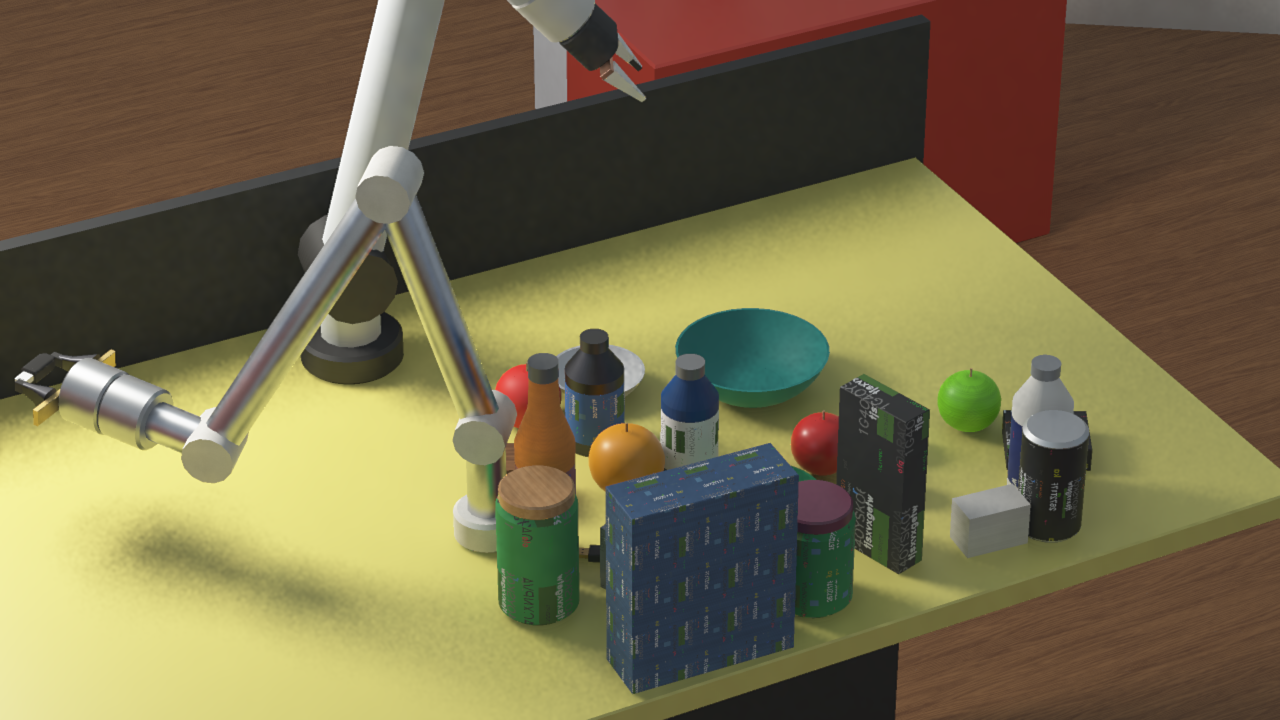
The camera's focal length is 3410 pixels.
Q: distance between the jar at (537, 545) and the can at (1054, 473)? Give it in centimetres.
53
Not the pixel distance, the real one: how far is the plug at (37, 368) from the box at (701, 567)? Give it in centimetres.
73
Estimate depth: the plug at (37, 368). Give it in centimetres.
342
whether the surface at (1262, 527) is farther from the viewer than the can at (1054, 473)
Yep
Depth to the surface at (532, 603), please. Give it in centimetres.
329
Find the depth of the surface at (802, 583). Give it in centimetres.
330
